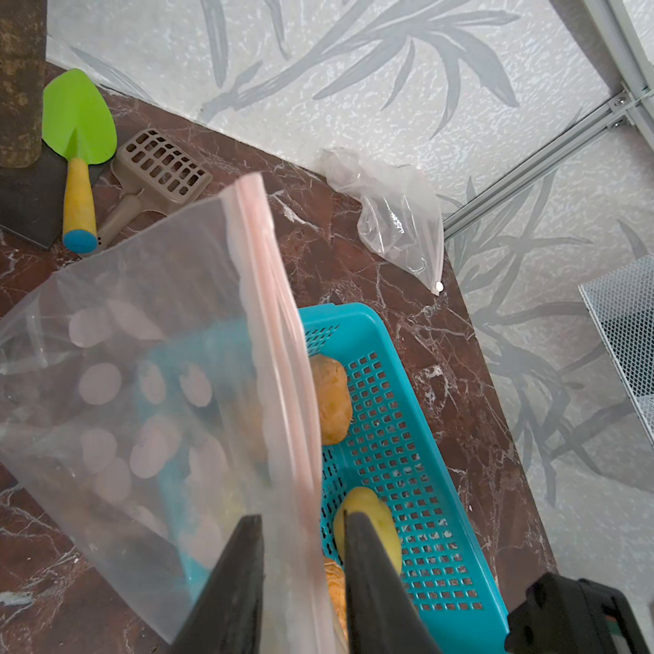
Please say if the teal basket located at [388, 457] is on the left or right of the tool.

Right

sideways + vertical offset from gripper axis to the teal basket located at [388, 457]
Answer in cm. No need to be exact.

Right 9 centimeters, then down 21 centimeters

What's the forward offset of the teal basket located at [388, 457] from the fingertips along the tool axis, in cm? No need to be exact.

23 centimeters

